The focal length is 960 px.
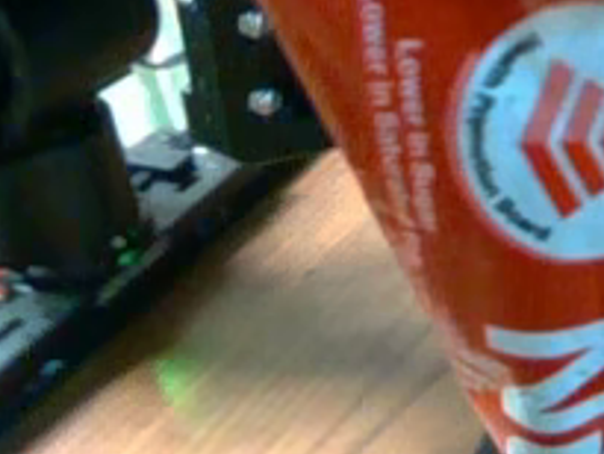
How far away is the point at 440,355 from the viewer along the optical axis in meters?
0.390

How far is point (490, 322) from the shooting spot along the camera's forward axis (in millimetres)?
64

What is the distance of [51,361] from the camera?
0.421m

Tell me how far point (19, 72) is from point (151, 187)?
0.485 ft

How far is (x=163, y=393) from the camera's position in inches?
16.11

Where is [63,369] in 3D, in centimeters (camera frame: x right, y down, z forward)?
(-9.2, 5.6, 42.6)

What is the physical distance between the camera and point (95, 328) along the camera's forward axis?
1.430 feet

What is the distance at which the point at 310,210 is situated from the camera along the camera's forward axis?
502 millimetres

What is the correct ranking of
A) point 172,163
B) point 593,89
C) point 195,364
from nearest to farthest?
point 593,89
point 195,364
point 172,163

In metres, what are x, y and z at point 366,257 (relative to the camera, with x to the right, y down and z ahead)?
(0.032, 0.014, 0.459)

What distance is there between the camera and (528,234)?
0.199 feet

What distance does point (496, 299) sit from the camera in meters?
0.063

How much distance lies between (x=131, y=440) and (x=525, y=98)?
35.2 centimetres

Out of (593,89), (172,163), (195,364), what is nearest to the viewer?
(593,89)

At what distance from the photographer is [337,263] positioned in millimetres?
459

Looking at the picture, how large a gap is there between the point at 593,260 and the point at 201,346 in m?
0.374

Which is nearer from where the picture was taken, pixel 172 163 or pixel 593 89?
pixel 593 89

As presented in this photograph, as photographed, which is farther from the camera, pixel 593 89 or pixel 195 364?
pixel 195 364

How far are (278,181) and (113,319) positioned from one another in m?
0.126

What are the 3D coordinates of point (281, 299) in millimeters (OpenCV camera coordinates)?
(-7, 31, 444)

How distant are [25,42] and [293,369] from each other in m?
0.159

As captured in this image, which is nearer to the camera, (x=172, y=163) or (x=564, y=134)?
(x=564, y=134)
